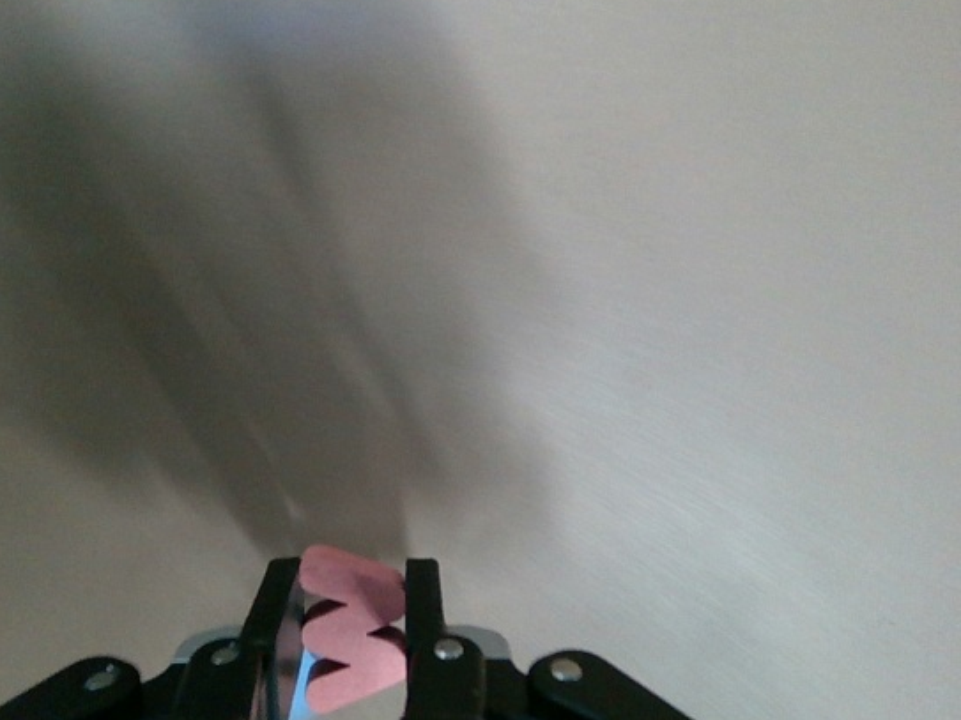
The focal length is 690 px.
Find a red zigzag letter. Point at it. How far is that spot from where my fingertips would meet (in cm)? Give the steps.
Where the fingertips would meet: at (353, 593), depth ~ 16.4 cm
Red zigzag letter: at (349, 632), depth ~ 14.7 cm
Ahead = object depth - fingertip depth = 14.7 - 16.4 = -1.7 cm
Right of the fingertips ~ 0.0 cm
Down from the fingertips ~ 0.2 cm
Distance = sqrt(ahead**2 + right**2 + down**2) = sqrt((-1.7)**2 + 0.0**2 + 0.2**2) = 1.7 cm
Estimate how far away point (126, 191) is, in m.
0.176
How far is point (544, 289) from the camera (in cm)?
17.0
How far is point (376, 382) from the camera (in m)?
0.175
